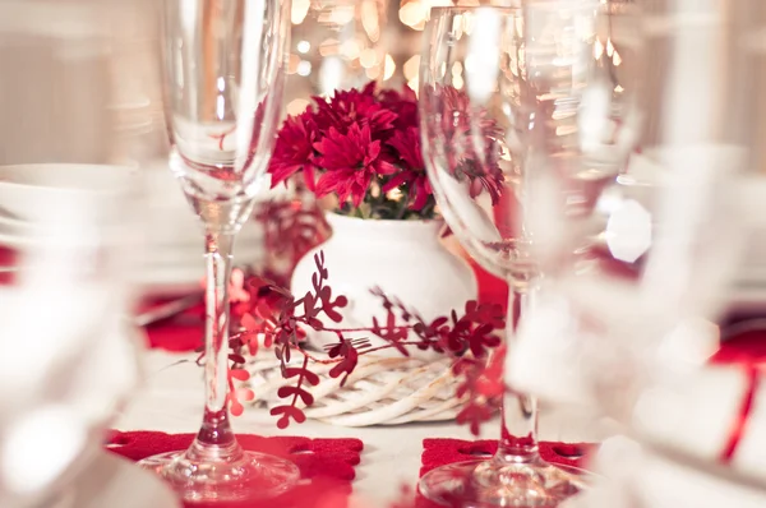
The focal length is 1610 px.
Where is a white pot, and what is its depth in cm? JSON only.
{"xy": [388, 271], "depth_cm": 90.2}
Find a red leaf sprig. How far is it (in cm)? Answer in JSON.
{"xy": [396, 333], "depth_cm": 87.8}
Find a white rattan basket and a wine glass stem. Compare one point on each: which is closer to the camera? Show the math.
White rattan basket: at (368, 391), depth ~ 86.5 cm
Wine glass stem: at (216, 347), depth ~ 77.2 cm
Comparison: 77.2 < 86.5
Closer: wine glass stem
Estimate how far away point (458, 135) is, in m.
0.75
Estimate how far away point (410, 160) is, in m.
0.89
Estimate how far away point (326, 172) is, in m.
0.91
